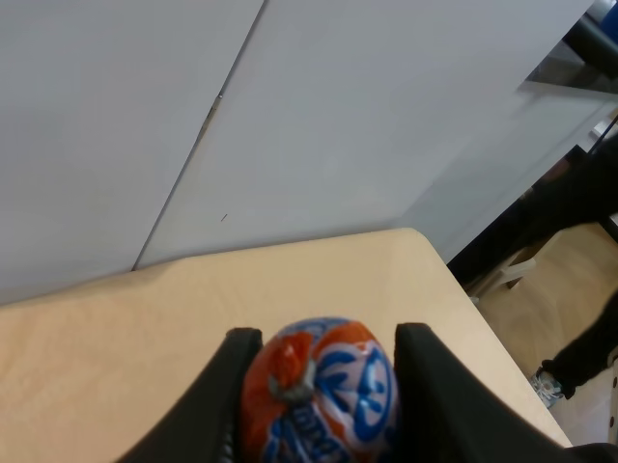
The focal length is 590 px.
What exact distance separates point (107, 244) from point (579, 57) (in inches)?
24.59

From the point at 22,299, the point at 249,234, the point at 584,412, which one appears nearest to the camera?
the point at 22,299

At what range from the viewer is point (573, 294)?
2438mm

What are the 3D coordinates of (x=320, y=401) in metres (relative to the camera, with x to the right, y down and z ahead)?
(0.001, 0.023, 0.082)

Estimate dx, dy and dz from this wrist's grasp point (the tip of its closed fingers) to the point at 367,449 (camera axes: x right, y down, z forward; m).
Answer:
(0.004, 0.003, -0.037)

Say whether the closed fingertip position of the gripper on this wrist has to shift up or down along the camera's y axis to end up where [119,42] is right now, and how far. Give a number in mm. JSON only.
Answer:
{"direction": "up", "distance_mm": 146}

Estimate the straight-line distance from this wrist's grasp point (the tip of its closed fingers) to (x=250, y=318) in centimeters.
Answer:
48.3

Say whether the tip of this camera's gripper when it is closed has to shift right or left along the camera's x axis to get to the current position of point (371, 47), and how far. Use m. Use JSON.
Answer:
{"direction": "right", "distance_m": 0.047}

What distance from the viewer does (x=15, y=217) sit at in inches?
17.40

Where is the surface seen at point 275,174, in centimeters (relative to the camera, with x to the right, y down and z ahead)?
(-3.6, -5.8, 57.9)

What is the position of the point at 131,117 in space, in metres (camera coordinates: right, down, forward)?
(-0.128, -0.082, 0.422)

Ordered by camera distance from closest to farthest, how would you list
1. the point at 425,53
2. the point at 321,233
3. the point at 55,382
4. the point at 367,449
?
1. the point at 367,449
2. the point at 55,382
3. the point at 425,53
4. the point at 321,233

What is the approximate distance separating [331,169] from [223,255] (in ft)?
0.487

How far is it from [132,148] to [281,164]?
6.43 inches

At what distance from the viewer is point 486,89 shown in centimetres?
67.3

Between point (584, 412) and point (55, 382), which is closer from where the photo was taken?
point (55, 382)

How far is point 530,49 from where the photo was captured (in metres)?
0.655

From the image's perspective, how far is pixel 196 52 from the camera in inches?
16.03

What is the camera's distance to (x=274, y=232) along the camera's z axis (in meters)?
0.677

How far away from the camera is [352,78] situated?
0.523m

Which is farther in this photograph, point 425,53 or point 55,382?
point 425,53

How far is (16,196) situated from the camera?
1.396 ft

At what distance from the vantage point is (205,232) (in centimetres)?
59.7

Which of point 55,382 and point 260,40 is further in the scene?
point 55,382

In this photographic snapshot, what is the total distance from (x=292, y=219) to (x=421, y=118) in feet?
0.599

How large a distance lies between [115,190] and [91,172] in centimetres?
3.3

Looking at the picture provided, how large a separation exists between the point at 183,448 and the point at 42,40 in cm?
32.8
